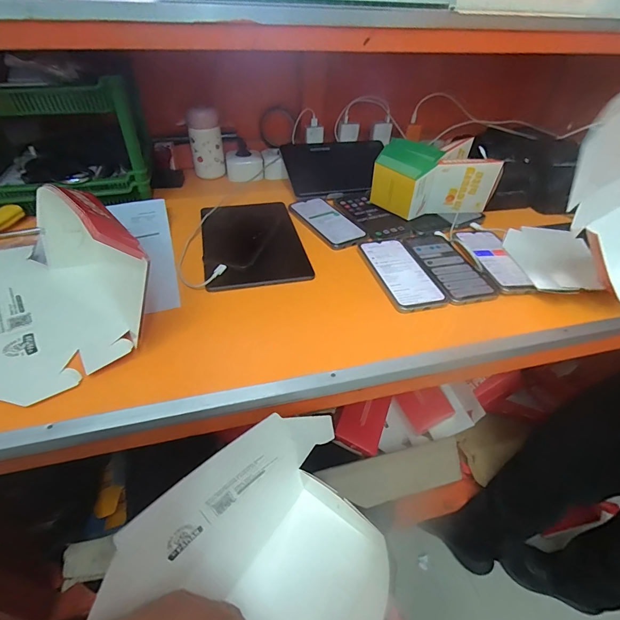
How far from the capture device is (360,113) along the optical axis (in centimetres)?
82.6

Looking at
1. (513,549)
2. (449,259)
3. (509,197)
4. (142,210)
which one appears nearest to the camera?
(449,259)

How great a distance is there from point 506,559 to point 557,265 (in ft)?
2.944

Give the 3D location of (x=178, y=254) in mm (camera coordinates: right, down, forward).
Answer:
(-215, -92, 572)

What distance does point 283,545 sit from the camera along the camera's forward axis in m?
0.435

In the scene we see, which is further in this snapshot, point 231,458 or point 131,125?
point 131,125

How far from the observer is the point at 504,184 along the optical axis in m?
0.751

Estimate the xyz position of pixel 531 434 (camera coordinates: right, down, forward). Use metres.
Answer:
(0.622, 0.349, 1.022)

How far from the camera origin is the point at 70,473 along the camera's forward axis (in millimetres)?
732

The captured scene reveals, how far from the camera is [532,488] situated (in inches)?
39.53

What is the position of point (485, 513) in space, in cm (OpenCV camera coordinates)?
(50.6, 58.4, 105.0)

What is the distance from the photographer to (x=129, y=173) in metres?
0.654

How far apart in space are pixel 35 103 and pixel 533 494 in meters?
1.421

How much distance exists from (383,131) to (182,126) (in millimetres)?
487

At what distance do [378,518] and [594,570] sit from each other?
0.543m

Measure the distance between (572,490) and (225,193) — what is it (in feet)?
3.686

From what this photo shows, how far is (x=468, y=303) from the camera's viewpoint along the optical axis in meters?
0.512

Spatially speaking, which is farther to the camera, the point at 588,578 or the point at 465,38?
the point at 588,578

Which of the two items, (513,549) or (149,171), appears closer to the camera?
(149,171)

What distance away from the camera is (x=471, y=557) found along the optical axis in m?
1.035

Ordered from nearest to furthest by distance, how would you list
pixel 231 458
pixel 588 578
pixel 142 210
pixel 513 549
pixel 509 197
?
1. pixel 231 458
2. pixel 142 210
3. pixel 509 197
4. pixel 588 578
5. pixel 513 549

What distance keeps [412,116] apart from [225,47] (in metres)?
0.462

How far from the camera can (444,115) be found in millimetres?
886
